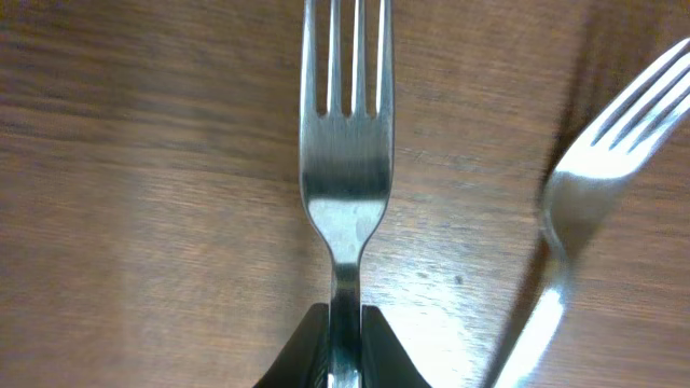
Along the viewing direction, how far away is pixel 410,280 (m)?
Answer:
0.129m.
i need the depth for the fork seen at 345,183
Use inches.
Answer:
It's about 3.4in away.
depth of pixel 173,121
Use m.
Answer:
Depth: 0.109m.
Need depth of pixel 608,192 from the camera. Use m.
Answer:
Somewhere near 0.121m.
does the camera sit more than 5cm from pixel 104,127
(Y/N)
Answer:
Y.
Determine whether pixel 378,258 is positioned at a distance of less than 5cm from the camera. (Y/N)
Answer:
N.
